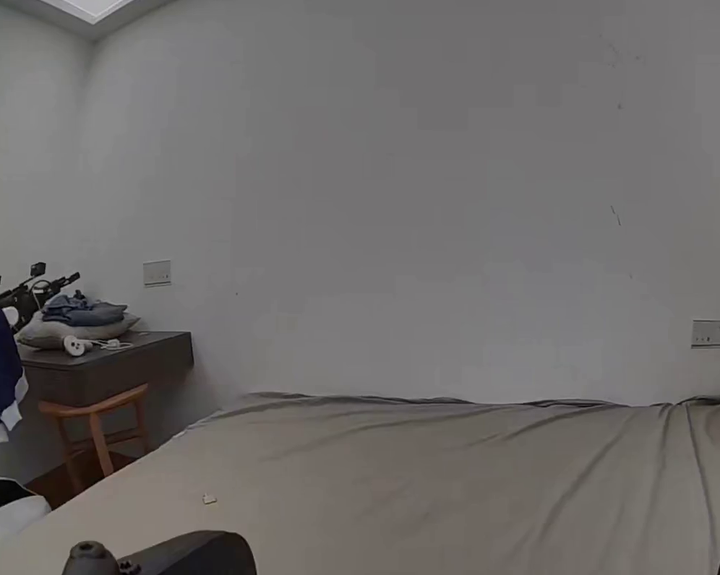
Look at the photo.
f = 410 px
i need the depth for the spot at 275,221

Looks like 154.1 cm.

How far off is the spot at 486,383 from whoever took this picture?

I'd estimate 131.3 cm.

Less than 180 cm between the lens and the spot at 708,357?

Yes

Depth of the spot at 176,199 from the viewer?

Roughly 169.5 cm.

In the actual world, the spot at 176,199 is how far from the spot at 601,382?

Best guess: 183.0 cm.

